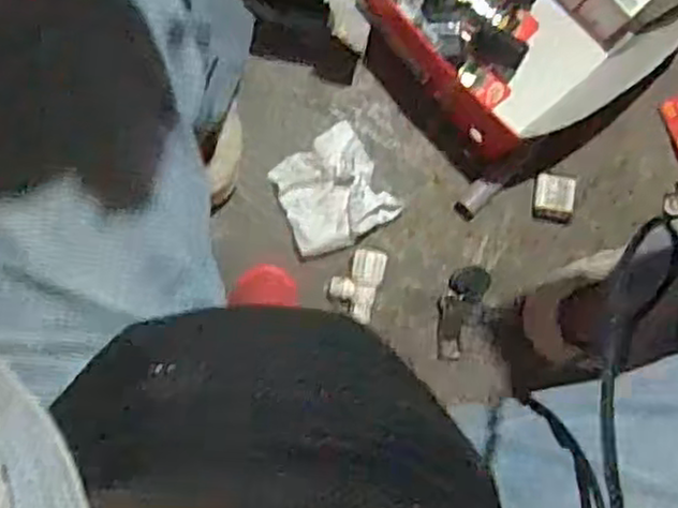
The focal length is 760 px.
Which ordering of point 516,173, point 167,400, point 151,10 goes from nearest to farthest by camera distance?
point 167,400, point 151,10, point 516,173

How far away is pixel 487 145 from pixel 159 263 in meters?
0.444

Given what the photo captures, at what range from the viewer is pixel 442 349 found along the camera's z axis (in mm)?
784

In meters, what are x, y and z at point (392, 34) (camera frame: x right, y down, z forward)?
(0.054, -0.219, 0.736)

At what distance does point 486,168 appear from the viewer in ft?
2.545

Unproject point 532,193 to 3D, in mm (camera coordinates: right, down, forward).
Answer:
(207, -65, 794)

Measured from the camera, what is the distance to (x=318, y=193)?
787mm

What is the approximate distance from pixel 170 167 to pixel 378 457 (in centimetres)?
18.2

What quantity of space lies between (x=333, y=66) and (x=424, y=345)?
12.02 inches

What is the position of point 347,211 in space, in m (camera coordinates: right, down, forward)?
(0.009, -0.045, 0.773)

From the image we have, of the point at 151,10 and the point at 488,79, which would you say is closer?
the point at 151,10

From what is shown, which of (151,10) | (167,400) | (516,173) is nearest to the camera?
(167,400)

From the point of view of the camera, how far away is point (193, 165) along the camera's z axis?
1.378ft

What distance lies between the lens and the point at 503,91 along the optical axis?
2.600 ft

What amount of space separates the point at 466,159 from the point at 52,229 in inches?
20.12

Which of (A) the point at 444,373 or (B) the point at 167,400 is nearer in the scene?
(B) the point at 167,400

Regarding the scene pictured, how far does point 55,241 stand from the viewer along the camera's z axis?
36.4 centimetres

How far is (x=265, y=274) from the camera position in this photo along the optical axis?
0.788 meters

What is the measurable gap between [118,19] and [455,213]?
49.7cm

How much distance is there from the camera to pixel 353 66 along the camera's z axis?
788 mm

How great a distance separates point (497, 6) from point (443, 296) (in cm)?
31.6

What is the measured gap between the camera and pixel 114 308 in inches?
15.21

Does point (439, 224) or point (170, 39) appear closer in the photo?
point (170, 39)
